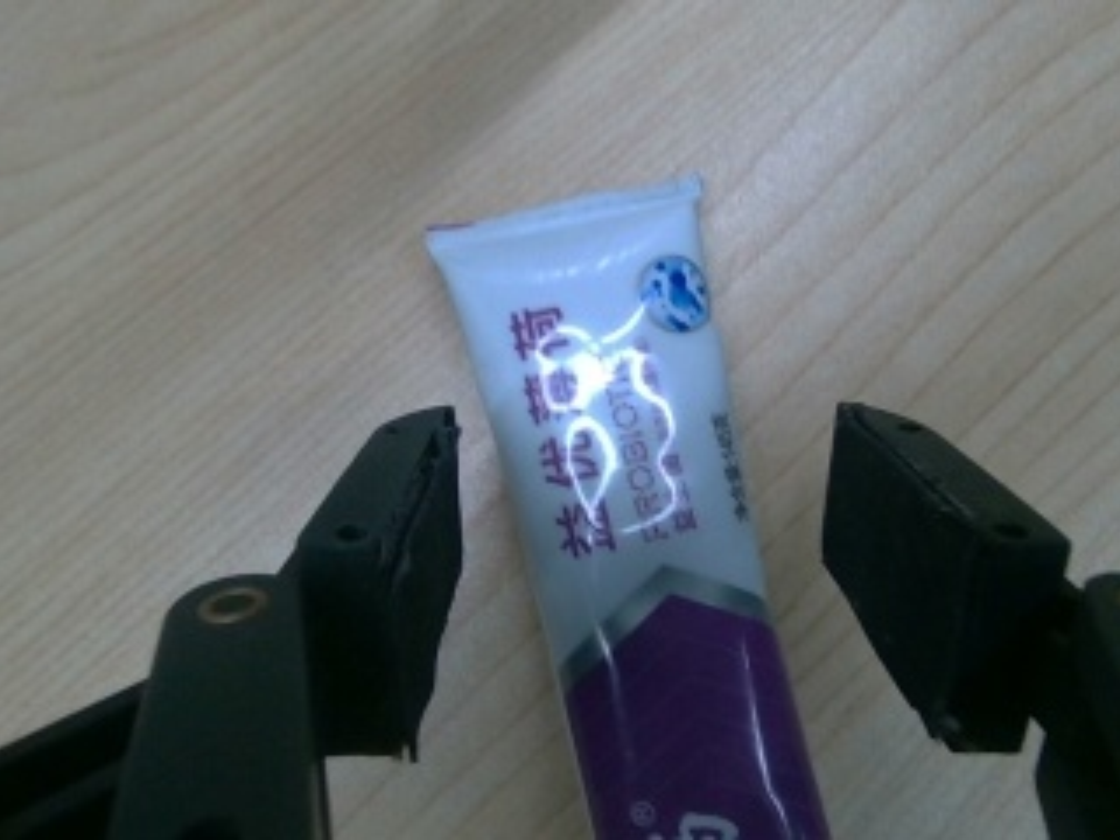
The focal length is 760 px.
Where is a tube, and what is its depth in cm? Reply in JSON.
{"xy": [579, 288], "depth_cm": 11.9}
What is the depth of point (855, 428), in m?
0.09
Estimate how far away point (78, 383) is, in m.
0.14
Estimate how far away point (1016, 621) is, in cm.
7.0
